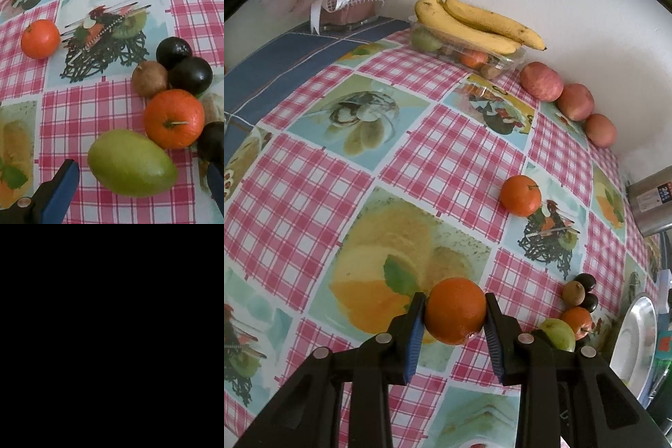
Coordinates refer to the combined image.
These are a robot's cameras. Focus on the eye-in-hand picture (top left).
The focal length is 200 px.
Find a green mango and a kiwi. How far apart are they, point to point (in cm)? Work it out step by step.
Green mango: at (130, 167), depth ≈ 10.0 cm
Kiwi: at (149, 78), depth ≈ 12.4 cm
Difference in the image plane ≈ 5.1 cm
Depth difference = 12.4 - 10.0 = 2.4 cm
Distance = √(difference in the image plane² + depth difference²) = √(5.1² + 2.4²) = 5.6 cm
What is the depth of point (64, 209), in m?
0.085
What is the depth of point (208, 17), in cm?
15.2
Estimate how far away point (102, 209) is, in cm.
12.7
